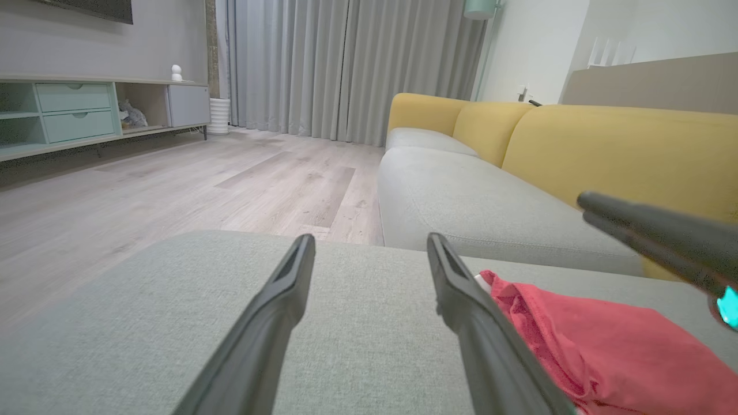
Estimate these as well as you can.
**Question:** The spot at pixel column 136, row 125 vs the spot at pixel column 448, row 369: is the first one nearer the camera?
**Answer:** no

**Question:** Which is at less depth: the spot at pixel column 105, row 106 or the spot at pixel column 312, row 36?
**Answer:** Looks like the spot at pixel column 105, row 106.

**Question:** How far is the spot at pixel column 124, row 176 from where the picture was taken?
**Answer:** It's about 5.0 feet away.

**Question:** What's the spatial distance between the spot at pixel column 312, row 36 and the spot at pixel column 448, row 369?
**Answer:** Close to 12.5 feet.

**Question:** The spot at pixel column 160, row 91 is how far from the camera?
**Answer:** That's 6.7 feet.

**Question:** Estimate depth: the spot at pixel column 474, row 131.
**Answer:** The spot at pixel column 474, row 131 sits about 6.7 feet away.

